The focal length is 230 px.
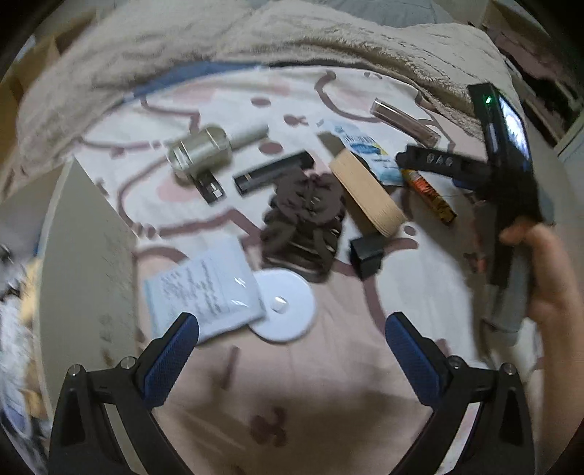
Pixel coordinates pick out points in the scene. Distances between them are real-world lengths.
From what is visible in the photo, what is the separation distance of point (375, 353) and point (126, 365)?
161mm

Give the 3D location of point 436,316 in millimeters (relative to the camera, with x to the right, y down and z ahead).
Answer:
(129, 58, 161)

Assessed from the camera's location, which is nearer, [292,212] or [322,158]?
[292,212]

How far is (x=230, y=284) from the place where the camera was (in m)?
0.151

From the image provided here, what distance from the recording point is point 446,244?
18.8 cm

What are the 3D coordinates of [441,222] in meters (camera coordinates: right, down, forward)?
(0.159, -0.030, 0.197)

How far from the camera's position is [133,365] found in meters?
0.061

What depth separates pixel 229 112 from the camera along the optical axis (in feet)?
0.755

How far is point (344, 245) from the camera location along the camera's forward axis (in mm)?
182

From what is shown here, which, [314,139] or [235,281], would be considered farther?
[314,139]

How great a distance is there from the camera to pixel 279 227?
15.2cm

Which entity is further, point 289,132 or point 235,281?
point 289,132

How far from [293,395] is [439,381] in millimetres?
113

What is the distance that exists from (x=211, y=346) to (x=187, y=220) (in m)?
0.109

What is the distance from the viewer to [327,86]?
247mm

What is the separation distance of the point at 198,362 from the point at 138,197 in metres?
0.172

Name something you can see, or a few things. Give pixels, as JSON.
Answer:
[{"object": "white container", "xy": [80, 256]}]

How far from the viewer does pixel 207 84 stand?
9.29 inches
